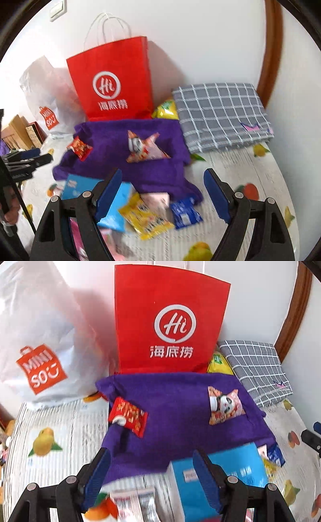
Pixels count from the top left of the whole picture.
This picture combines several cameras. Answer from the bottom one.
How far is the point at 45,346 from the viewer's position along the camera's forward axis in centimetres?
18.1

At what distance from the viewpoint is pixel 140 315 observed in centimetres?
24.3

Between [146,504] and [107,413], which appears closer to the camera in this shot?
[146,504]

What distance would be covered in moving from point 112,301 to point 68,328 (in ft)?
0.52

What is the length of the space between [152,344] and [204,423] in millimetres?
195

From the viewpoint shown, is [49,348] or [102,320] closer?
[49,348]

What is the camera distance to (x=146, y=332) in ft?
0.89

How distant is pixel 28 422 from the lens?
23.5 cm

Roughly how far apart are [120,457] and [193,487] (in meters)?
0.11

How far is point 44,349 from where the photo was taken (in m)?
0.18

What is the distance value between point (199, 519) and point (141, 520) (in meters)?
0.08

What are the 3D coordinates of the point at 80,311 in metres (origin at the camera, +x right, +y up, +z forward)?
(-0.145, 0.158, 0.218)

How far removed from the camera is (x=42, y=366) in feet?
0.68

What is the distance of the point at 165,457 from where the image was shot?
0.745 feet

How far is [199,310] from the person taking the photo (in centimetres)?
25.7

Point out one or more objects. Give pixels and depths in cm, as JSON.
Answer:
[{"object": "red paper bag", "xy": [168, 317], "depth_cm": 25.6}, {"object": "white plastic bag", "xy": [34, 341], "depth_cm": 16.3}, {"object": "pink panda packet", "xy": [225, 405], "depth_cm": 28.2}, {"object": "red snack packet", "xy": [127, 416], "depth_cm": 24.2}, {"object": "purple towel", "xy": [178, 394], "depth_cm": 34.2}]

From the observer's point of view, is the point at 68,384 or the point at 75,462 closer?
the point at 75,462

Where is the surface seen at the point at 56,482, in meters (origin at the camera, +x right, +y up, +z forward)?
(-0.173, -0.145, 0.164)
